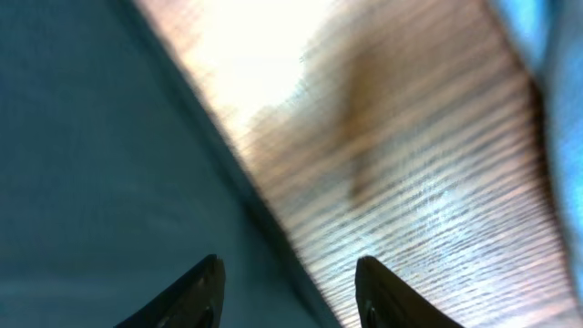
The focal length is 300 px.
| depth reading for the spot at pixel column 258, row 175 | 0.12 m |
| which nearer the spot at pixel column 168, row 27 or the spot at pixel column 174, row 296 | the spot at pixel column 174, row 296 |
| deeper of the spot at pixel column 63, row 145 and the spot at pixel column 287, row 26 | the spot at pixel column 63, row 145 |
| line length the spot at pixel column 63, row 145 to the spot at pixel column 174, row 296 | 0.10 m |
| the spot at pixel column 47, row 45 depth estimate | 0.11 m |
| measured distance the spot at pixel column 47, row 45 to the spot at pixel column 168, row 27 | 0.05 m |
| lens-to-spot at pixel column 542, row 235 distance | 0.11 m |
